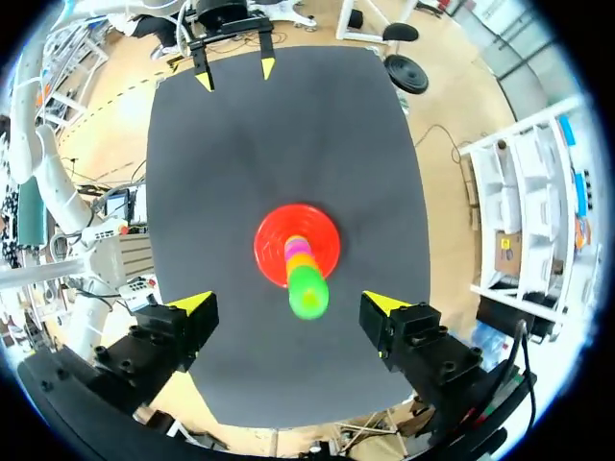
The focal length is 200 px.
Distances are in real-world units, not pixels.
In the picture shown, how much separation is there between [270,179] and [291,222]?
0.340 feet

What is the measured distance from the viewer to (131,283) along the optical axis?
46.5cm

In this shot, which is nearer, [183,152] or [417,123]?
[183,152]

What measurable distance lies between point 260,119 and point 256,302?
1.336ft

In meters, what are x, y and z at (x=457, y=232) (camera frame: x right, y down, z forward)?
(1.177, 0.061, 1.134)

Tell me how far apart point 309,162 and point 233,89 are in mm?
284

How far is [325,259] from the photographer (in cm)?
39.0

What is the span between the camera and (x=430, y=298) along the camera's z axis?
114.2 cm

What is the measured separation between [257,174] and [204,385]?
60.6cm

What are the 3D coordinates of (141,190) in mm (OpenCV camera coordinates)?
(-830, -183, 854)

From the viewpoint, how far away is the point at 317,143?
41.3cm

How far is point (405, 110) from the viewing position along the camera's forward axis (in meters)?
1.151

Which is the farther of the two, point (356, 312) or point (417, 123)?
point (417, 123)

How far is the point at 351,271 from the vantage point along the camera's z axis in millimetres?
411

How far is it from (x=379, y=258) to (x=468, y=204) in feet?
4.456

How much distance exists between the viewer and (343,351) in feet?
1.337

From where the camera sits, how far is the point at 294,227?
1.281 feet

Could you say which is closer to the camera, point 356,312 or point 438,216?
point 356,312

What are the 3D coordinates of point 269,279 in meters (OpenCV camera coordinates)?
(-0.055, 0.116, 0.412)

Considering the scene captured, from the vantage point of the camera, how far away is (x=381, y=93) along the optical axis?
407mm

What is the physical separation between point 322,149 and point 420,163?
110.8 centimetres
